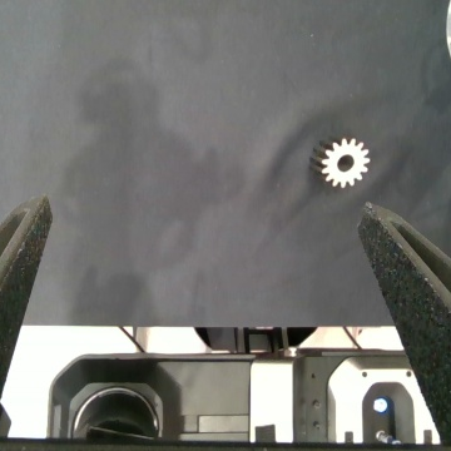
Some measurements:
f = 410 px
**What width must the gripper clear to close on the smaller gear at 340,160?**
approximately 41mm

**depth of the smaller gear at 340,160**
approximately 351mm

